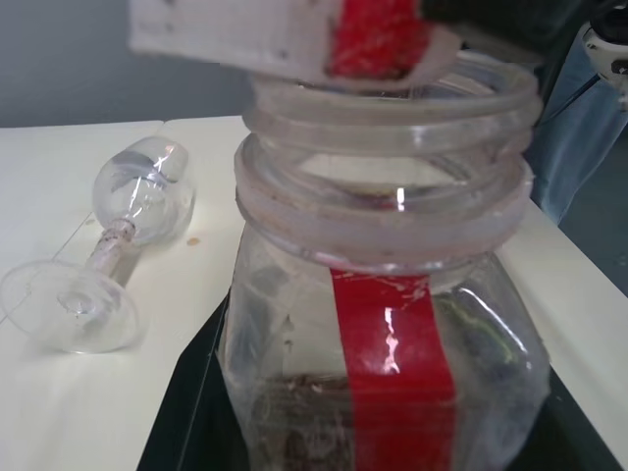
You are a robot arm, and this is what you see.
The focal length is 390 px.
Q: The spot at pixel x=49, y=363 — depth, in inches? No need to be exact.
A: Its depth is about 9in.
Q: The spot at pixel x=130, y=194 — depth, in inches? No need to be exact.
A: Approximately 11in.
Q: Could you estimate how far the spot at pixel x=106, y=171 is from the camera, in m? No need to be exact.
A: I'd say 0.29m.
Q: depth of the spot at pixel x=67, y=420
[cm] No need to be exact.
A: Looks like 19cm.
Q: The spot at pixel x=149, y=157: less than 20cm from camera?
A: No.
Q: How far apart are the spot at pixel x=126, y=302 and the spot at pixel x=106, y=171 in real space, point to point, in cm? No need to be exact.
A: About 12cm, straight-line.
